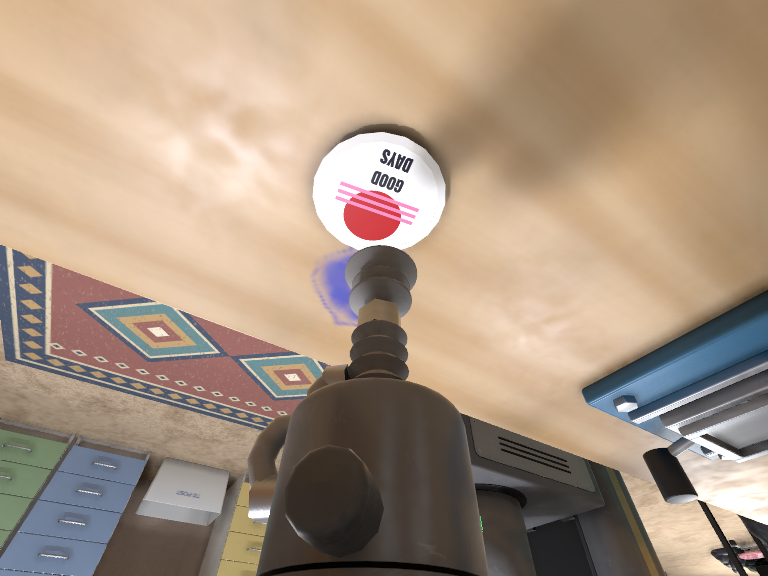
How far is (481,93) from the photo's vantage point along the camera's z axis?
0.141 m

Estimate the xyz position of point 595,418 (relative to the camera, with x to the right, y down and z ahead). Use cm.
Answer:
(18.2, 11.2, 31.0)

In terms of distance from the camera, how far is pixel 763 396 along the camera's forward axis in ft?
0.743

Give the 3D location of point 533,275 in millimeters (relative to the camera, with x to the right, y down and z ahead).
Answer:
(84, -7, 203)

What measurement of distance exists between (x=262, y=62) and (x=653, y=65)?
14.5 centimetres

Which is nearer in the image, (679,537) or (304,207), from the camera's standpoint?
(304,207)

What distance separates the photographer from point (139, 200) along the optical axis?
0.571 ft

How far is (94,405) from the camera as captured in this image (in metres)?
1.919

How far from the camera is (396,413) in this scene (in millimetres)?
66

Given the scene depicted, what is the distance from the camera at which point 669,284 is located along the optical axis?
206 mm

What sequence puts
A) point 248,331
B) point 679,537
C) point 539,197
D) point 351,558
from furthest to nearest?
point 679,537, point 248,331, point 539,197, point 351,558

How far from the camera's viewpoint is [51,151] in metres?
0.158

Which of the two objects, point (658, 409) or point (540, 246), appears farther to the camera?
point (658, 409)

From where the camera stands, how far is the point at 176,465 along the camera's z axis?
7.688 ft

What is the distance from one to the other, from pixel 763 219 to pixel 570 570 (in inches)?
22.72

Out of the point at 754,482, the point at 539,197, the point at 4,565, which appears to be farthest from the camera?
the point at 4,565

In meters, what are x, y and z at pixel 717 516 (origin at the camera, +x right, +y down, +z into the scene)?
(2.802, 1.920, 3.039)

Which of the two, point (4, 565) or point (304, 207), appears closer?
point (304, 207)

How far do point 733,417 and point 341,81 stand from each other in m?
0.308

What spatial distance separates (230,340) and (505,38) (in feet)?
5.239

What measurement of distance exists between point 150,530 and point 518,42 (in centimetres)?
334.3

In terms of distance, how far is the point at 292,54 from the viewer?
0.133 metres

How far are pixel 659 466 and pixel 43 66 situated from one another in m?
0.434
